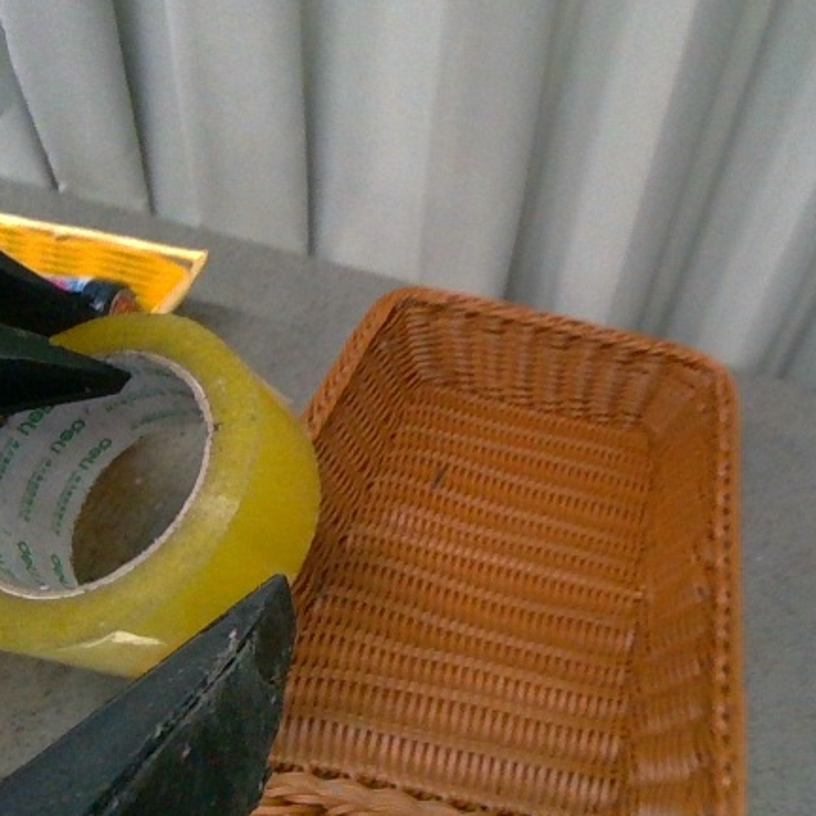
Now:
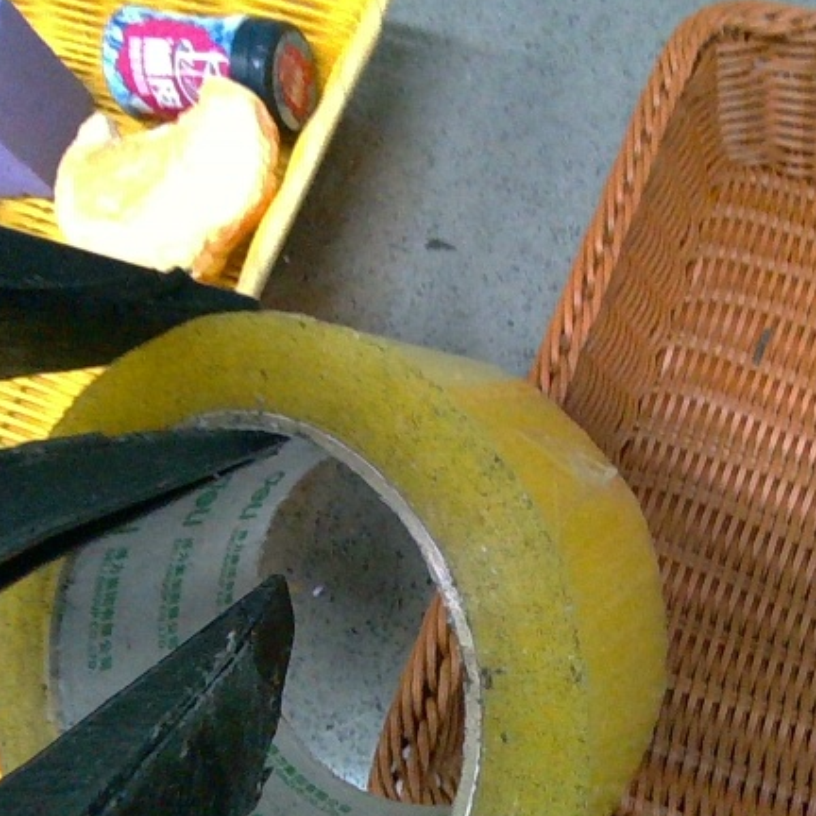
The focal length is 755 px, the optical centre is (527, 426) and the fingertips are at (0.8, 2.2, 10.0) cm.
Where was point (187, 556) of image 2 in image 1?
[46, 471]
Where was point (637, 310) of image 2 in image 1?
[352, 448]
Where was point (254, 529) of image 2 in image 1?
[85, 479]
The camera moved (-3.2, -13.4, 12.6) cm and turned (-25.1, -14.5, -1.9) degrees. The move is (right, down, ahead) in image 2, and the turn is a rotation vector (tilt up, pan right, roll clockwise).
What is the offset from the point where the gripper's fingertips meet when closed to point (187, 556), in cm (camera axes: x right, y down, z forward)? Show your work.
In image 1: (46, 471)
Lens distortion: small
With the camera's turn undone = (46, 471) rotated by (25.1, 14.5, 1.9) degrees = (264, 127)
Parallax in y = 127 - 556 = -429 px
Pixels from centre = 127 - 426 = -299 px
Depth = (focal length × move down - pixels from centre × move ahead) / parallax = (755 × (-13.4) - (-299) × 12.6) / (-429) = (-10117 - (-3767.4)) / (-429) = -6349.6 / (-429) = 14.8 cm
Right of the camera = (x - centre x) × depth / focal length = (187 - 527) × 14.8 / 755 = -6.7 cm
Down from the camera = (y - centre y) × depth / focal length = (556 - 426) × 14.8 / 755 = 2.5 cm
From the fingertips = (right, down, depth) - fingertips = (-6.7, 2.5, 14.8) - (0.8, 2.2, 10.0) = (-7.5, 0.3, 4.8) cm
Between the fingers? no
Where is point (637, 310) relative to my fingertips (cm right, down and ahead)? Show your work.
In image 1: (352, 448)
Lens distortion: small
With the camera's turn undone = (352, 448) rotated by (25.1, 14.5, 1.9) degrees = (548, 98)
Parallax in y = 98 - 310 = -212 px
Pixels from centre = 98 - 426 = -328 px
Depth = (focal length × move down - pixels from centre × move ahead) / parallax = (755 × (-13.4) - (-328) × 12.6) / (-212) = (-10117 - (-4132.8)) / (-212) = -5984.2 / (-212) = 28.2 cm
Right of the camera = (x - centre x) × depth / focal length = (637 - 527) × 28.2 / 755 = 4.1 cm
Down from the camera = (y - centre y) × depth / focal length = (310 - 426) × 28.2 / 755 = -4.3 cm
From the fingertips = (right, down, depth) - fingertips = (4.1, -4.3, 28.2) - (0.8, 2.2, 10.0) = (3.3, -6.5, 18.2) cm
Between the fingers? no
